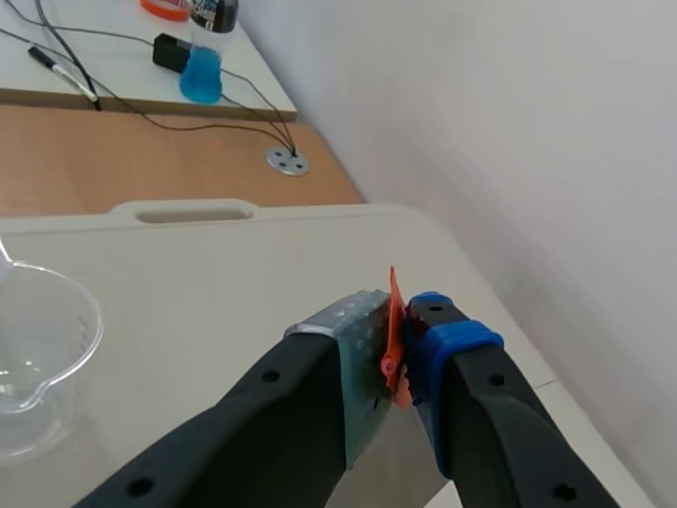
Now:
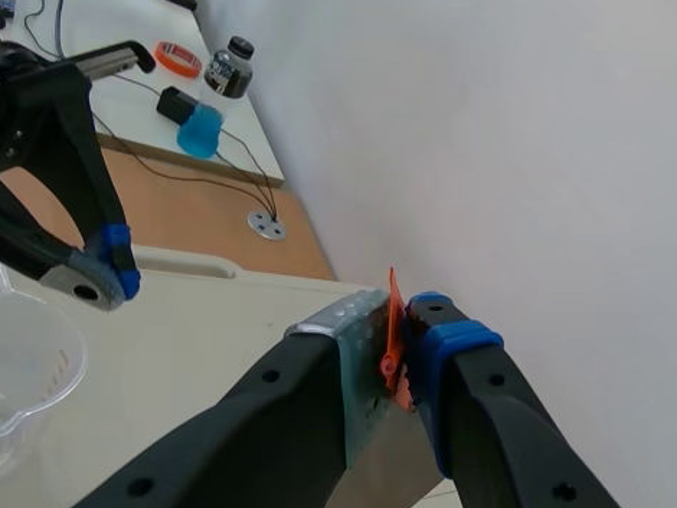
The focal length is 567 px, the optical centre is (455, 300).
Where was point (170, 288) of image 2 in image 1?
[187, 238]
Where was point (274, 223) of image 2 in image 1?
[294, 158]
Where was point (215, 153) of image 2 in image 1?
[221, 96]
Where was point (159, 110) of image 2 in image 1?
[155, 61]
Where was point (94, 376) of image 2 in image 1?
[127, 337]
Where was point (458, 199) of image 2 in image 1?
[475, 95]
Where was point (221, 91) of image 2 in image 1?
[210, 27]
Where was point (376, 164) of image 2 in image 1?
[385, 75]
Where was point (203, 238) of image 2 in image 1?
[226, 185]
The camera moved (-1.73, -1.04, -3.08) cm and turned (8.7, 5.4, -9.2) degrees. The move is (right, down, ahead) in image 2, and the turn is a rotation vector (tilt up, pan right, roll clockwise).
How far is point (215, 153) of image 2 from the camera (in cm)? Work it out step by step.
In image 1: (221, 96)
Lens distortion: small
With the camera's turn undone = (221, 96) rotated by (-8.7, -5.4, 9.2) degrees = (198, 144)
Parallax in x = 198 - 215 = -17 px
Pixels from centre = 198 - 455 = -257 px
Depth = (focal length * move right - pixels from centre * move ahead) / parallax = (567 * (-1.73) - (-257) * (-3.08)) / (-17) = (-980.91 - 791.56) / (-17) = -1772.47 / (-17) = 104.3 cm
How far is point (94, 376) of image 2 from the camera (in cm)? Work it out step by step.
In image 1: (127, 337)
Lens distortion: small
With the camera's turn undone = (127, 337) rotated by (-8.7, -5.4, 9.2) degrees = (37, 368)
Parallax in x = 37 - 94 = -57 px
Pixels from centre = 37 - 455 = -418 px
Depth = (focal length * move right - pixels from centre * move ahead) / parallax = (567 * (-1.73) - (-418) * (-3.08)) / (-57) = (-980.91 - 1287.44) / (-57) = -2268.35 / (-57) = 39.8 cm
